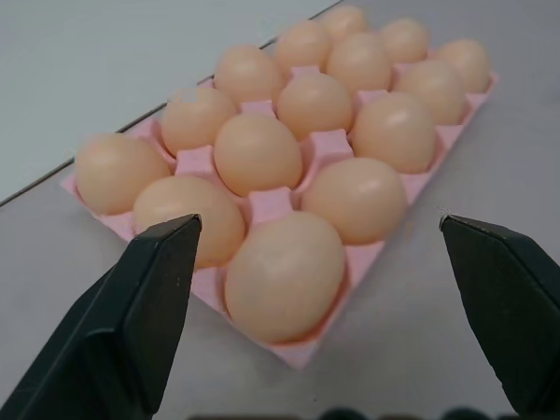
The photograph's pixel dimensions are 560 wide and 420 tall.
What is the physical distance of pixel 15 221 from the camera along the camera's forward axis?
0.186 m

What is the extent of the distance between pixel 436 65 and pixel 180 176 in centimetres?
14.6

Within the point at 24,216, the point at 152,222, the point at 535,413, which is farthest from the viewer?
the point at 24,216

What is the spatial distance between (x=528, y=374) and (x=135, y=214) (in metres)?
0.128

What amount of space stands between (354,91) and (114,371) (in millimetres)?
184

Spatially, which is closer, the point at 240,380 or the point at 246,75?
the point at 240,380

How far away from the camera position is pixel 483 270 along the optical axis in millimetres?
82

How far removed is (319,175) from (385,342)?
73 millimetres

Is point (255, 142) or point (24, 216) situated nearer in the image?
point (255, 142)

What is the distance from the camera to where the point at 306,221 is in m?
0.134

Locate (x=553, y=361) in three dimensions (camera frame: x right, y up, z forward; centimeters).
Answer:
(4.6, -2.6, 6.0)

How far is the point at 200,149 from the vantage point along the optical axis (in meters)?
0.171

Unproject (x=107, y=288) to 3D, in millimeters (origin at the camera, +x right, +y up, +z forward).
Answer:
(-31, -14, 66)

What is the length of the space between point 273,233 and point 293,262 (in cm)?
1.6

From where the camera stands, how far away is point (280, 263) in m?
0.120

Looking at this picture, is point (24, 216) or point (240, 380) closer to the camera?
point (240, 380)

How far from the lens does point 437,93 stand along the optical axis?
7.34 inches

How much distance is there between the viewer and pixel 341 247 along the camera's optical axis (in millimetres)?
135

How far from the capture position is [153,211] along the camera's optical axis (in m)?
0.136

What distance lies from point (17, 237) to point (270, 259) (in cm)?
13.8

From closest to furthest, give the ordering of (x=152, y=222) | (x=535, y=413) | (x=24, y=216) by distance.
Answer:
1. (x=535, y=413)
2. (x=152, y=222)
3. (x=24, y=216)

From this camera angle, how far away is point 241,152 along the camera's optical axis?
0.514ft

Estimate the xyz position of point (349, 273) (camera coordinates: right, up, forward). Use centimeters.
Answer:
(2.6, -2.3, 13.6)
